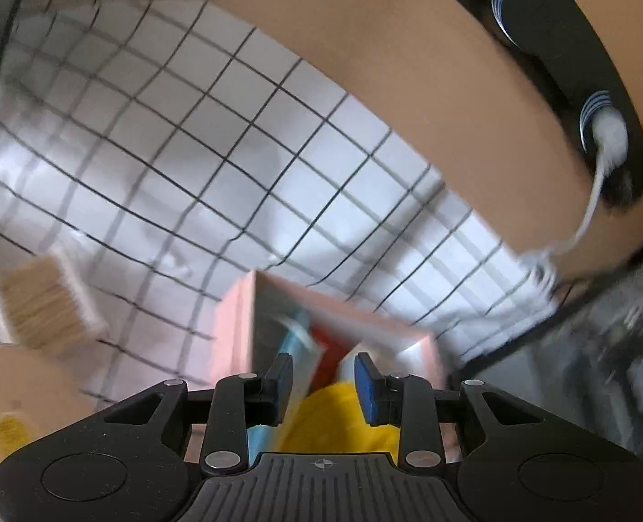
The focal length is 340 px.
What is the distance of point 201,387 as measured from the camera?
225 mm

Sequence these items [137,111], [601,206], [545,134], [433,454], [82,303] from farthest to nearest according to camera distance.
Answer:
[601,206], [545,134], [137,111], [82,303], [433,454]

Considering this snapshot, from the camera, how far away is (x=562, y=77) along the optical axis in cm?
19.5

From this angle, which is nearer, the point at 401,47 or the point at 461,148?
the point at 401,47

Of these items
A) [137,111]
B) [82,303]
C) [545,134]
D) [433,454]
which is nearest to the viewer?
[433,454]

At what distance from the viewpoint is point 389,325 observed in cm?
30.3

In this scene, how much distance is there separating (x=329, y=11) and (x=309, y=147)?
0.113m

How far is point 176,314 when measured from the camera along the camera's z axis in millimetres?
247

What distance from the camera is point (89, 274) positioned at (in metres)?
0.212

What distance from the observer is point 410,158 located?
269 mm

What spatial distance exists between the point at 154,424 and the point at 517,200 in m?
0.347

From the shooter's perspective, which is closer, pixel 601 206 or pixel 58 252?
pixel 58 252

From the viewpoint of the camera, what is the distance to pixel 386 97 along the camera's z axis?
24.8 centimetres

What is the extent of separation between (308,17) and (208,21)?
0.253 ft

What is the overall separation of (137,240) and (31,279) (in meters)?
0.094

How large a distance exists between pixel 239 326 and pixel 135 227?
0.117 m

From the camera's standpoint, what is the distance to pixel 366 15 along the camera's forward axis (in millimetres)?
202

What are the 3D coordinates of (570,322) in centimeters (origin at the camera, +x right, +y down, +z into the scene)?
(27.4, 6.4, 29.9)

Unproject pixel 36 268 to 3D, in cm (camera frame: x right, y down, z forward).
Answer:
(-19.1, 0.2, 17.0)

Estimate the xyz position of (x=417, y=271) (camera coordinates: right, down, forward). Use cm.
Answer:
(10.1, 1.1, 35.2)

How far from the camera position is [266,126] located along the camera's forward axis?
0.837 feet

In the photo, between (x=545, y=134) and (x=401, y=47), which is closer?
(x=401, y=47)

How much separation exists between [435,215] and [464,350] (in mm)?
189
